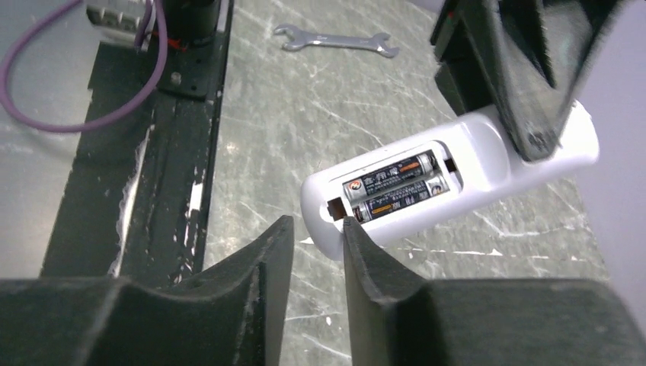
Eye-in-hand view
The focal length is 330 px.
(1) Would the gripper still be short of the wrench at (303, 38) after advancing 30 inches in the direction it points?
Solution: No.
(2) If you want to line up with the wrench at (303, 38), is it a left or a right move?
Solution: It's left for the wrench at (303, 38).
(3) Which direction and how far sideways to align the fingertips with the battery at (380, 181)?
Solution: Roughly 1.1 inches to the right.
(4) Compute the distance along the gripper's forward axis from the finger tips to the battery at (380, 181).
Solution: Looks like 0.6 inches.
